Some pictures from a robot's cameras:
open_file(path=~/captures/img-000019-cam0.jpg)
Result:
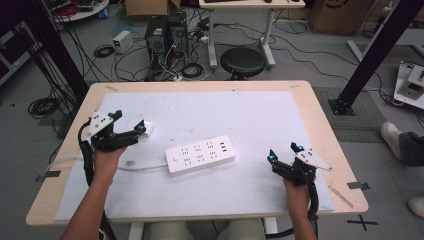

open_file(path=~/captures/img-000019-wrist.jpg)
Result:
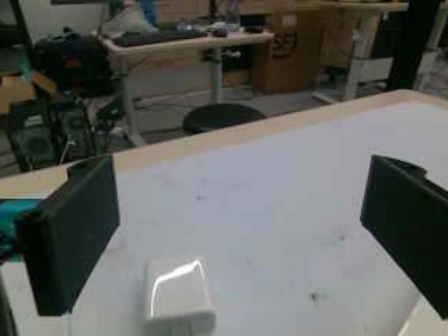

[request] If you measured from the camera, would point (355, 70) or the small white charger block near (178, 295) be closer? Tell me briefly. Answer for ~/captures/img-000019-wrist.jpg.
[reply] The small white charger block near (178, 295), I think.
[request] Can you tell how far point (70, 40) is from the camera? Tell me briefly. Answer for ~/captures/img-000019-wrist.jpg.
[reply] Point (70, 40) sits about 239 cm away.
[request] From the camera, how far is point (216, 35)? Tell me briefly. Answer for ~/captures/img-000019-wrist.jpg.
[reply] That's 146 cm.
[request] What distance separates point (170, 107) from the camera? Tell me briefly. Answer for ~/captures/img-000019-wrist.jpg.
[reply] That's 241 cm.
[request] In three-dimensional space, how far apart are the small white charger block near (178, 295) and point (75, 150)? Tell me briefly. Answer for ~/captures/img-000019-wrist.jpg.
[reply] They're about 153 cm apart.
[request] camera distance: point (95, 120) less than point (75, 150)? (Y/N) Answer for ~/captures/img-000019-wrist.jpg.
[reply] N
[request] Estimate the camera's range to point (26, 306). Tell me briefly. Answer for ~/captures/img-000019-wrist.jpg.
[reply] Close to 22 cm.
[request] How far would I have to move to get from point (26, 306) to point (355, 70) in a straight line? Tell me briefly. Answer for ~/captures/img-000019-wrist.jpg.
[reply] Roughly 241 cm.
